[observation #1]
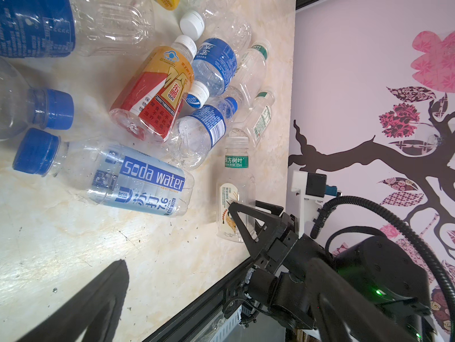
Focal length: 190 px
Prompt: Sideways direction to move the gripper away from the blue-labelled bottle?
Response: Right.

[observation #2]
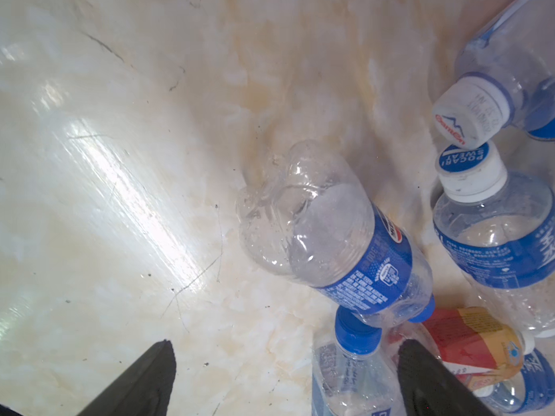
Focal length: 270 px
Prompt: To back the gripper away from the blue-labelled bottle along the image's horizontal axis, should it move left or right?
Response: Left.

